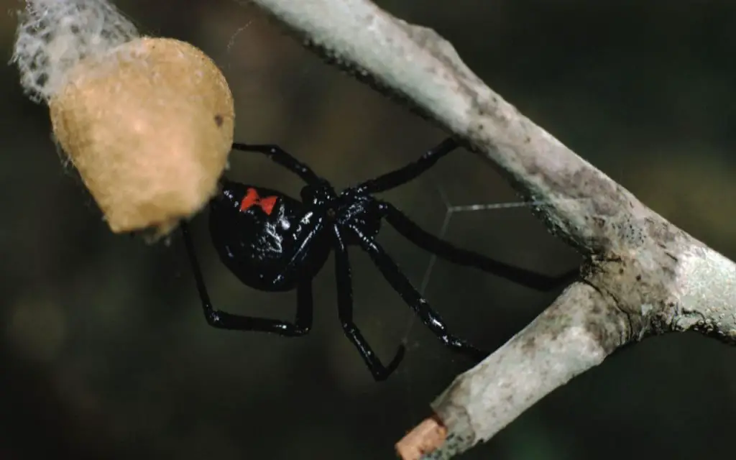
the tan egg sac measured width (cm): 1.1
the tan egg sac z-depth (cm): 5.4
